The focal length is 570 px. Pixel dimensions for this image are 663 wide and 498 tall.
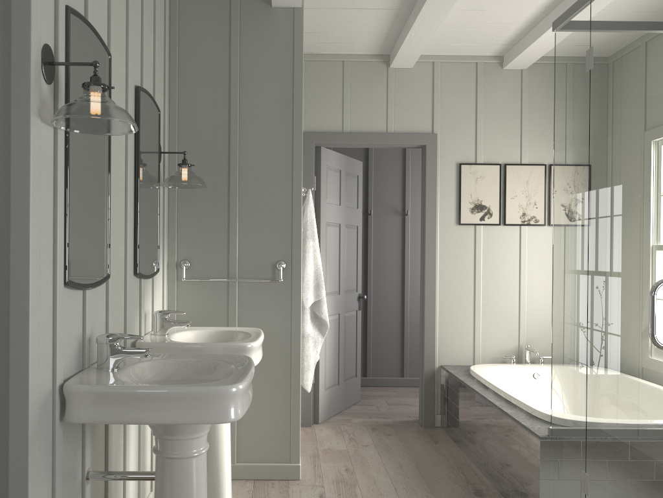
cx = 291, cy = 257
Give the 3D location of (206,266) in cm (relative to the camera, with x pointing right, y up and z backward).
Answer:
(-48, -5, -326)

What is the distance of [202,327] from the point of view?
300 centimetres

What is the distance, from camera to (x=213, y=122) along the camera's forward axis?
326 cm

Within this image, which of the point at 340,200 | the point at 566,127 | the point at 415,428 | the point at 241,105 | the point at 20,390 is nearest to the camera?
the point at 20,390

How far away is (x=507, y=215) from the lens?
4.28 meters

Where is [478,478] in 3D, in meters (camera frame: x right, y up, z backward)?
(1.08, -1.27, -3.30)

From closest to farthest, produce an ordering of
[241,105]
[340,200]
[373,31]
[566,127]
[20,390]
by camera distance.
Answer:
[20,390], [566,127], [241,105], [373,31], [340,200]

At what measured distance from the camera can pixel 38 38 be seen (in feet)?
4.99

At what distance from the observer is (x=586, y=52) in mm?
2327

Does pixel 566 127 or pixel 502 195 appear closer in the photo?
pixel 566 127

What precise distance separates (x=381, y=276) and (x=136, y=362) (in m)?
3.83

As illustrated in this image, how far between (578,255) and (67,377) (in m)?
2.03

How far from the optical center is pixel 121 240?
2.33 metres

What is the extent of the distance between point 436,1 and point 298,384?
7.43 feet

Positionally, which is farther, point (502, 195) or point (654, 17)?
point (502, 195)

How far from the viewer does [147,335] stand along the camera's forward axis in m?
2.68

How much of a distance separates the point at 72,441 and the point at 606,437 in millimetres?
1922

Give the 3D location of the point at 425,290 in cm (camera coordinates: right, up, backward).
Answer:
(100, -24, -427)

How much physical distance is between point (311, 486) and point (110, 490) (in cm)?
134

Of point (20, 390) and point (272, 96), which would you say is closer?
point (20, 390)

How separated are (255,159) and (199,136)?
0.34 m

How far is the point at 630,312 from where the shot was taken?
202cm

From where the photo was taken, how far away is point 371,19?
11.9ft
